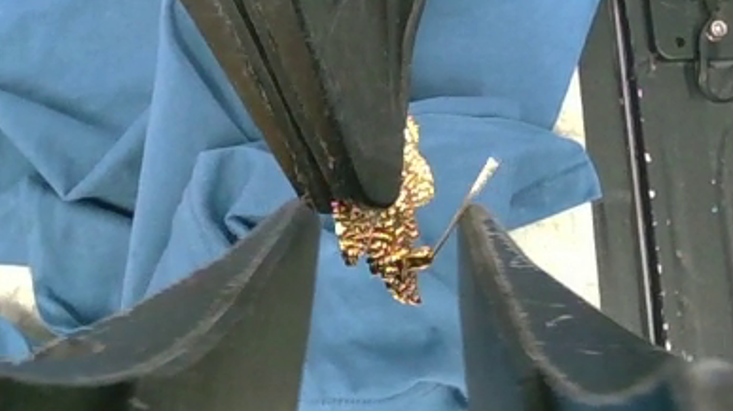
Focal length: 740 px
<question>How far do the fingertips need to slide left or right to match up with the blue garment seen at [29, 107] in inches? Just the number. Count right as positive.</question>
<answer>-7.6</answer>
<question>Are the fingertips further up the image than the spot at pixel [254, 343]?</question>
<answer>Yes</answer>
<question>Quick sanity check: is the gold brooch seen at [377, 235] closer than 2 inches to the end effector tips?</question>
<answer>Yes</answer>
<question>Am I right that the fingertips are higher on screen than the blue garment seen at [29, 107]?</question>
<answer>No</answer>
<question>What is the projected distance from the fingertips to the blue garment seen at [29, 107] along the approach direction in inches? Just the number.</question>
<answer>6.5</answer>
